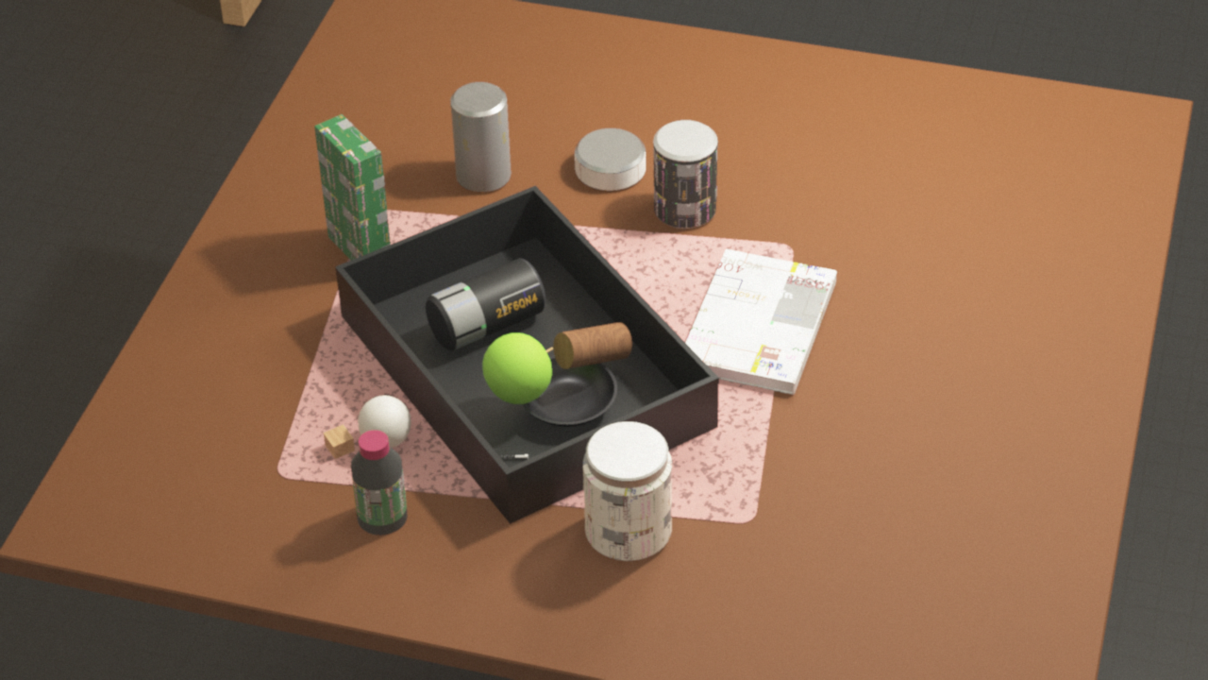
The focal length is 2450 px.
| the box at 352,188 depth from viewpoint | 2.7 metres |
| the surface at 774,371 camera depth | 2.7 metres |
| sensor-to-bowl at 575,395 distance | 2.7 metres |
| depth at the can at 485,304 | 2.7 metres |
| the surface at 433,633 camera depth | 2.4 metres |
